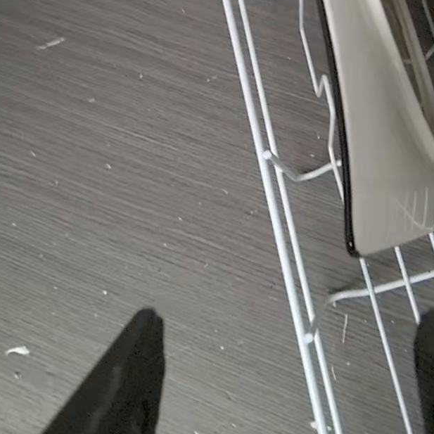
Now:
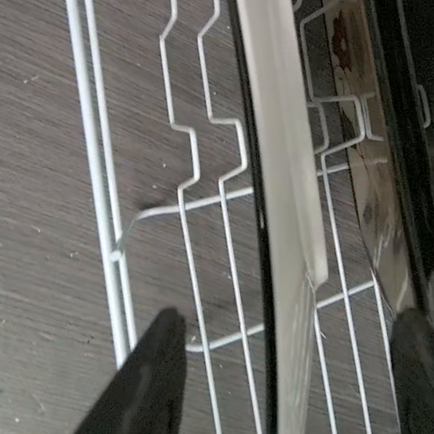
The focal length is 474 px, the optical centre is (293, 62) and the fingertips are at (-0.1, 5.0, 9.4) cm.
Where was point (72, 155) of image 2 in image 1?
[245, 133]
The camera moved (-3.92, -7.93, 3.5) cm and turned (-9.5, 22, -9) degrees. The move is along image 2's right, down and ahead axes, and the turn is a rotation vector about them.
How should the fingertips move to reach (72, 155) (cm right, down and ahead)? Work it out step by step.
Same point in image 1: (245, 133)
Lens distortion: small
Corrected for the turn = (245, 133) rotated by (9.5, -22, 9) degrees = (39, 32)
Disparity in y = 32 − 155 = -123 px
Pixels from centre = 32 − 62 = -30 px
Depth = (focal length × move down − pixels from centre × move ahead) / disparity = (474 × (-7.93) − (-30) × 3.5) / (-123) = (-3758.82 − (-105)) / (-123) = -3653.82 / (-123) = 29.7 cm
Right of the camera ≈ -13.8 cm
Down from the camera ≈ 5.5 cm
Offset = (right, down, depth) − fingertips = (-13.8, 5.5, 29.7) − (-0.1, 5.0, 9.4) = (-13.7, 0.5, 20.3) cm
If I closed now, would that point be between the fingertips? no
